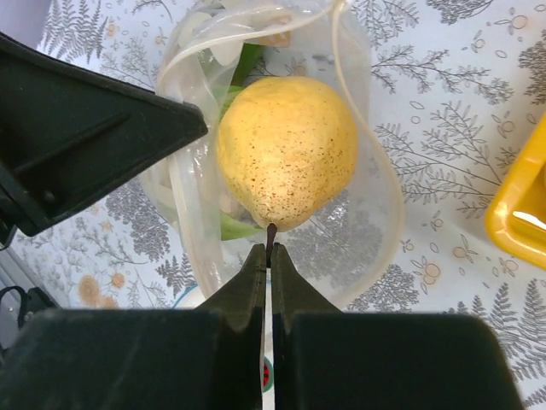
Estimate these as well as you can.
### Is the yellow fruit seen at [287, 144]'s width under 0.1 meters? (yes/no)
yes

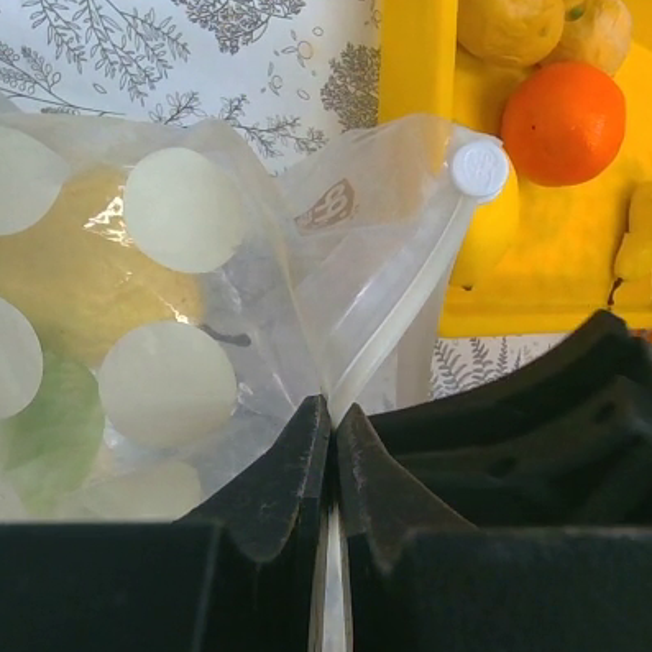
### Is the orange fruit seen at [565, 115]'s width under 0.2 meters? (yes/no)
yes

